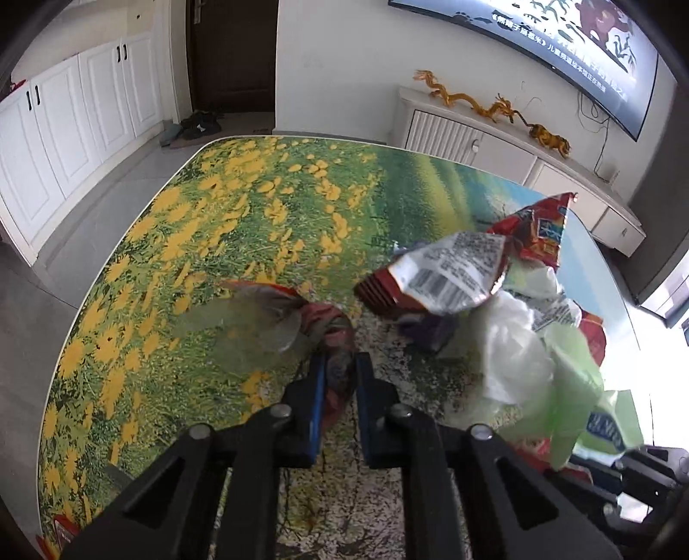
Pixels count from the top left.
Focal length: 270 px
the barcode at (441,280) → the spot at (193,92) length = 241.1 cm
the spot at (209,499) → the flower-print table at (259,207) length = 20.7 cm
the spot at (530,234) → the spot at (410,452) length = 20.9 cm
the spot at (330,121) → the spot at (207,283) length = 127.8 cm
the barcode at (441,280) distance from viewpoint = 10.1 cm
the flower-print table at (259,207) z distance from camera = 20.8 cm
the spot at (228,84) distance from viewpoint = 141.5 cm
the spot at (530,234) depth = 18.2 cm
